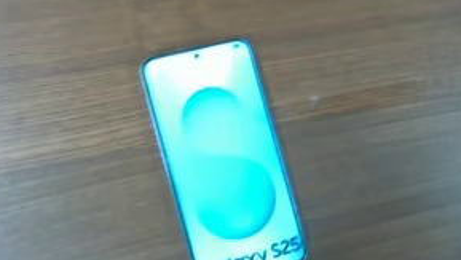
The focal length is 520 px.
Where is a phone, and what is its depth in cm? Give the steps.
Position in the image: (225, 168)
Edge pixels: (170, 178), (280, 146)
Apparent size = √((280 - 170)² + (178 - 146)²) = 115 px
True size ≈ 7.1 cm
Distance from the camera = focal length · true size / apparent size = 520 · 7.1 / 115 = 32.1 cm
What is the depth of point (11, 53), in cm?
30.1
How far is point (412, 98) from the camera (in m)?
0.360
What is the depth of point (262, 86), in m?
0.329
